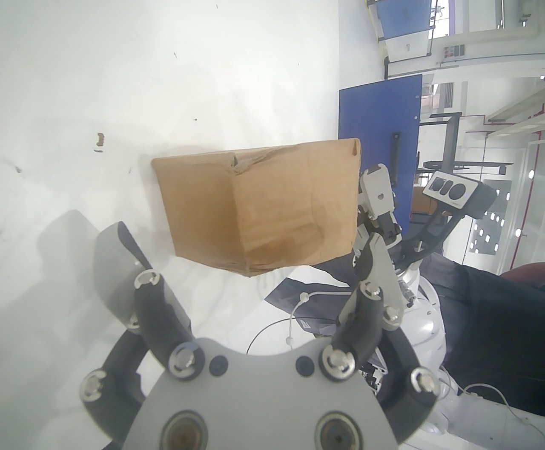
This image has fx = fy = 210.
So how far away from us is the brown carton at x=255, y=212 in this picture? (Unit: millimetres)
Approx. 115 mm.
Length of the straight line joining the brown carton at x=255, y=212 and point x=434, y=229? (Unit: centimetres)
Approx. 26 cm.
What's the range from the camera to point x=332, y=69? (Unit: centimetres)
Approx. 44 cm.
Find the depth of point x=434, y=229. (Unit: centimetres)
Approx. 25 cm.
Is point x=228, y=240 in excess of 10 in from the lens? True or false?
False.
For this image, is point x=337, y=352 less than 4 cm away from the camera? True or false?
False.
